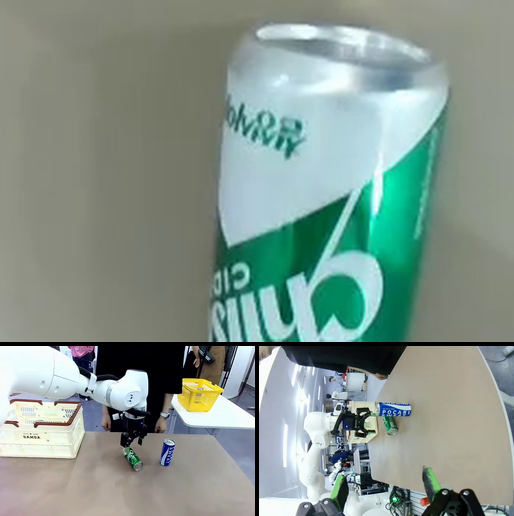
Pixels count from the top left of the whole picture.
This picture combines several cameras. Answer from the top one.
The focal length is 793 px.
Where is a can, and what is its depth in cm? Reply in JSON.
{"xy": [318, 286], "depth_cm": 17.7}
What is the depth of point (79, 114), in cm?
21.0
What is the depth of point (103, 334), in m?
0.237
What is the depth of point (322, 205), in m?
0.172
